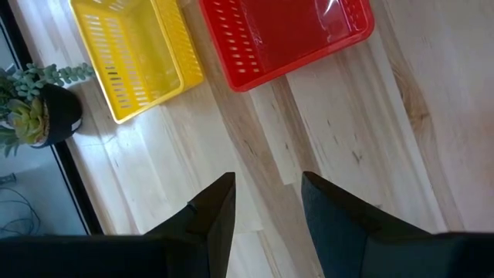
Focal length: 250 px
Does hugging the left side of the frame give more or less clearance from the small potted plant near x=34, y=108 than hugging the right side?
Options: more | less

less

Rotating the image by a half turn, which half holds the small potted plant near x=34, y=108, left or right?
Options: left | right

right

